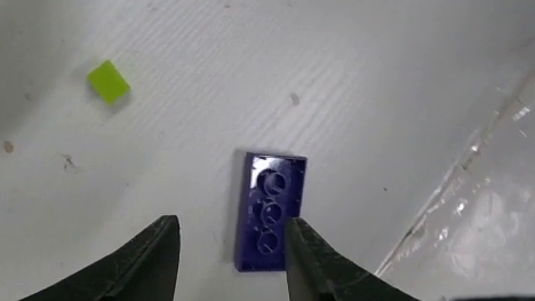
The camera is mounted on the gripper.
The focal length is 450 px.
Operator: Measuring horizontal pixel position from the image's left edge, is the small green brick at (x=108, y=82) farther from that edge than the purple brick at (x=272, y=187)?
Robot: no
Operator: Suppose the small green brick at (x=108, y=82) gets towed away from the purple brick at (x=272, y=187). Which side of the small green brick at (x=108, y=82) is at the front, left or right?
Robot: left
